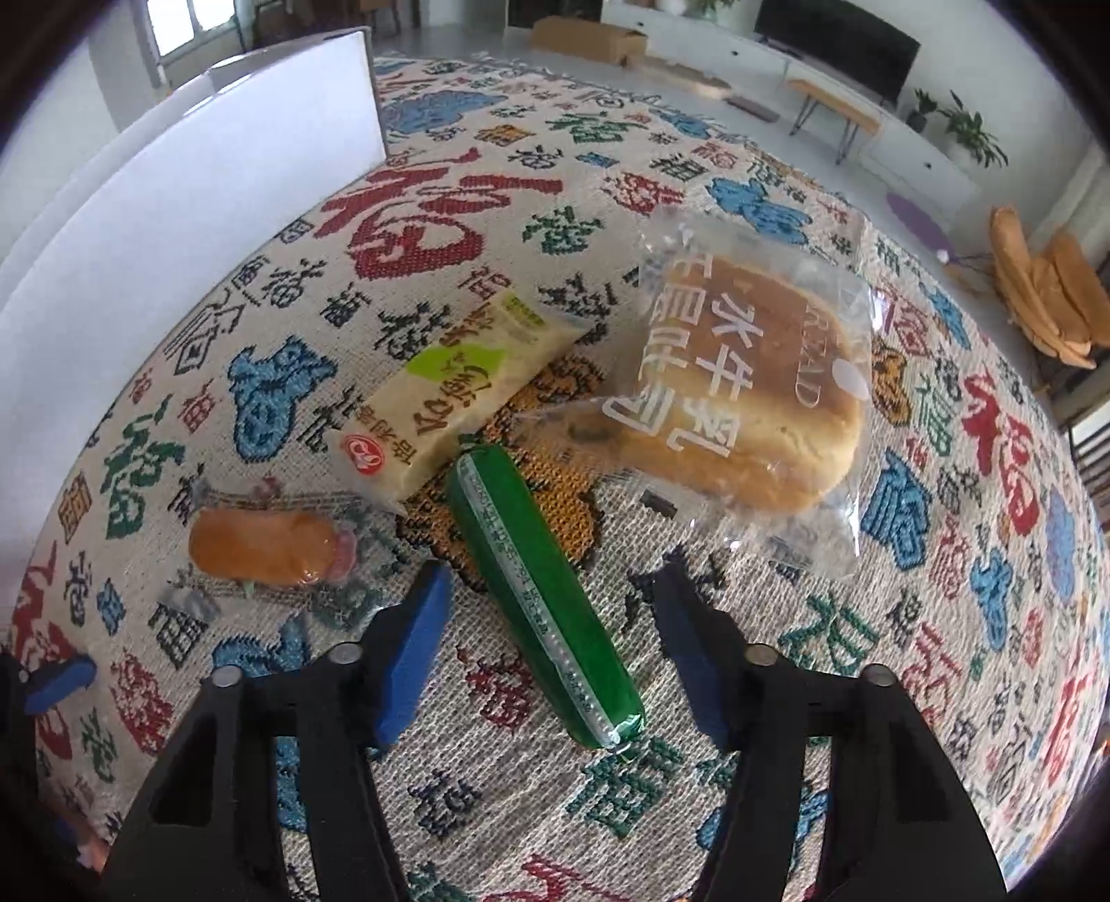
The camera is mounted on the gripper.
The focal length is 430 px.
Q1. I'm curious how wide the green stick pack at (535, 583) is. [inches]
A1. Approx. 0.8 in.

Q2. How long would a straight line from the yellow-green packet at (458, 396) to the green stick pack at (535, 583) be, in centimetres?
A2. Approx. 6.2 cm.

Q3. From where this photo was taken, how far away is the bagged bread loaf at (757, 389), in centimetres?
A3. Approx. 9.9 cm.

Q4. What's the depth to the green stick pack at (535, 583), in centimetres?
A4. Approx. 10.4 cm.

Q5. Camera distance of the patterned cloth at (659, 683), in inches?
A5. Approx. 4.5 in.

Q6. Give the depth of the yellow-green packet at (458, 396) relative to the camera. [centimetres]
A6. Approx. 13.0 cm.

